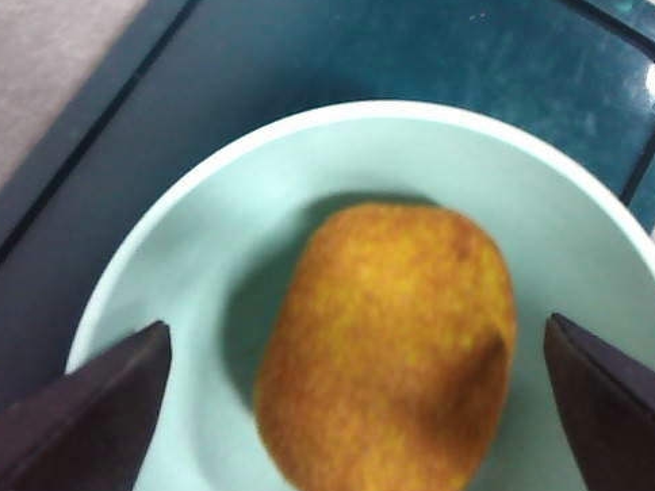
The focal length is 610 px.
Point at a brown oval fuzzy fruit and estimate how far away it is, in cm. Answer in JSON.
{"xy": [387, 353], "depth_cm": 12.4}
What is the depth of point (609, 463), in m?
0.10
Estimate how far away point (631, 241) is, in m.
0.13
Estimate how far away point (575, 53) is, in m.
0.20
